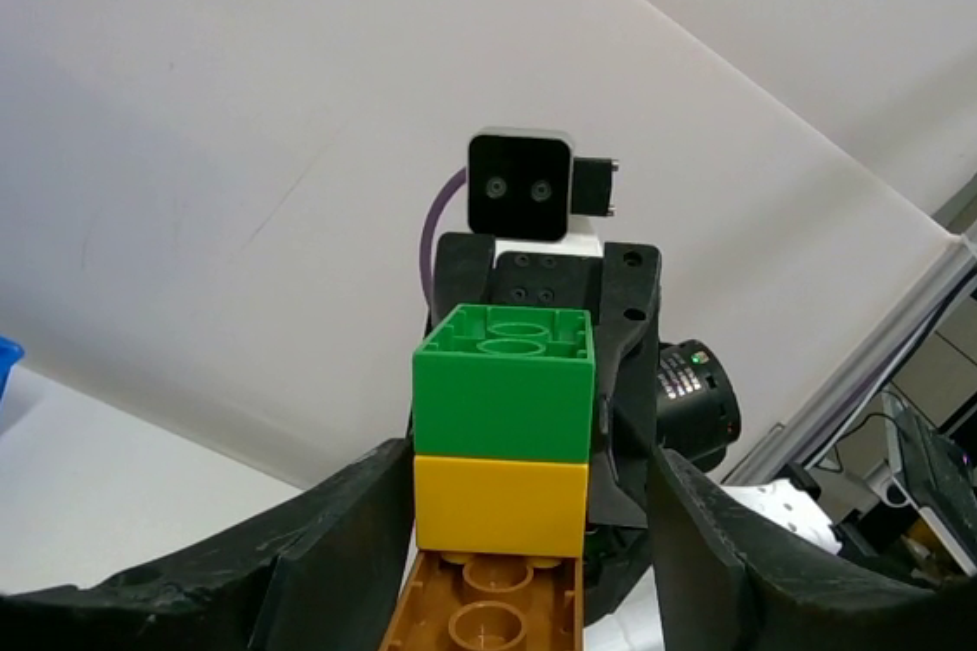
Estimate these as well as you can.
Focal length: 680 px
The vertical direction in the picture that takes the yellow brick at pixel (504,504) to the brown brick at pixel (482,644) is down.
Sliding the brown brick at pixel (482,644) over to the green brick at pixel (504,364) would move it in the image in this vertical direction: up.
